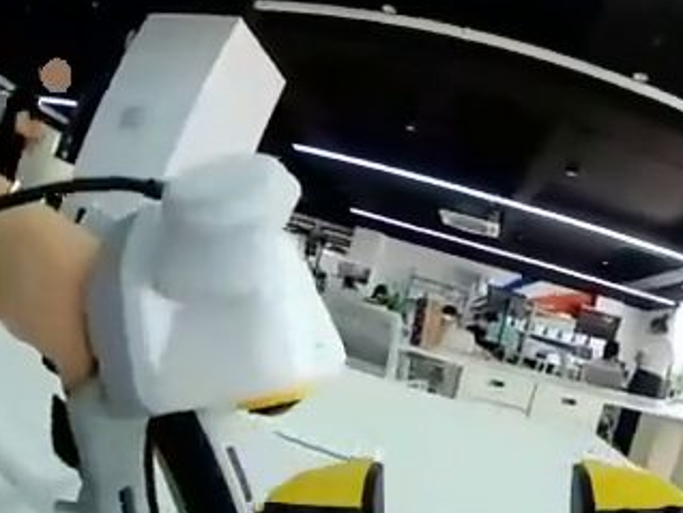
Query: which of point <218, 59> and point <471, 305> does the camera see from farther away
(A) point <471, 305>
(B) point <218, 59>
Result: A
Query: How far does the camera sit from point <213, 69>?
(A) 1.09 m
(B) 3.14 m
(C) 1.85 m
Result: B
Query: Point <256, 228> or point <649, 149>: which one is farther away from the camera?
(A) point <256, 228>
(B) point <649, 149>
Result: B
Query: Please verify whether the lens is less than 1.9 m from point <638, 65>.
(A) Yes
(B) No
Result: B
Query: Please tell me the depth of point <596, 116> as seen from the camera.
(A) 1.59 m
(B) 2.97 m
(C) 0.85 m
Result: B
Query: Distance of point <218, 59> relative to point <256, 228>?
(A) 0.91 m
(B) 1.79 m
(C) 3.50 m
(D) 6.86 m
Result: C
